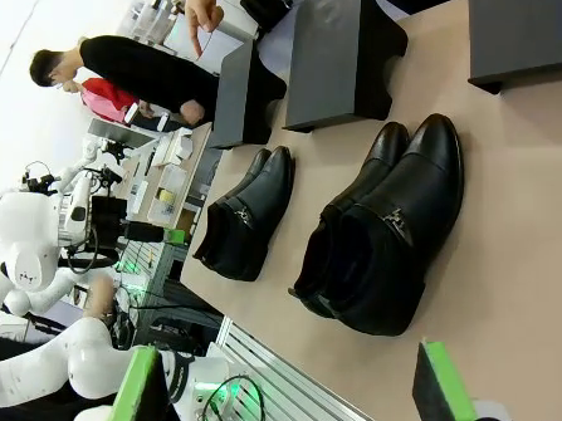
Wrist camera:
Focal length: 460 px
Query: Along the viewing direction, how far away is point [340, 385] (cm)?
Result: 54.9 centimetres.
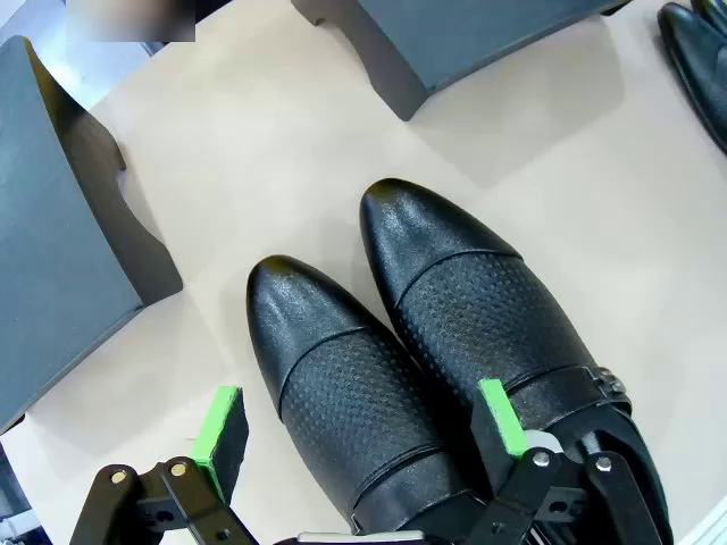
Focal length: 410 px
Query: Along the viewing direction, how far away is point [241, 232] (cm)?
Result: 27.1 centimetres.
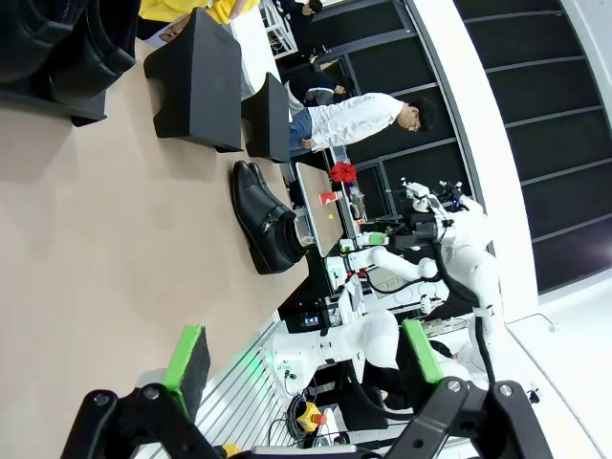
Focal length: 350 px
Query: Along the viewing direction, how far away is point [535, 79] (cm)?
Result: 352.3 centimetres.
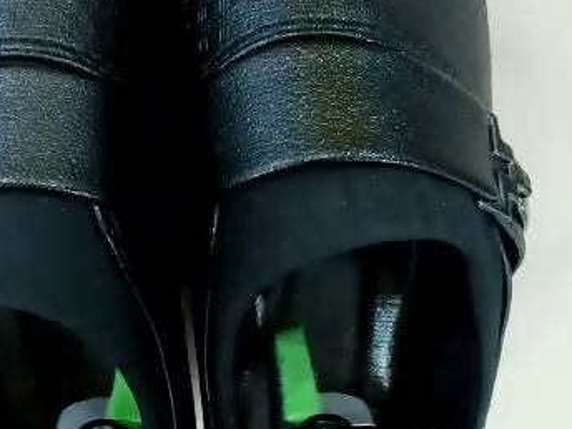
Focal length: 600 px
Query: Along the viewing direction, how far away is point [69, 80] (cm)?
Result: 9.7 centimetres.
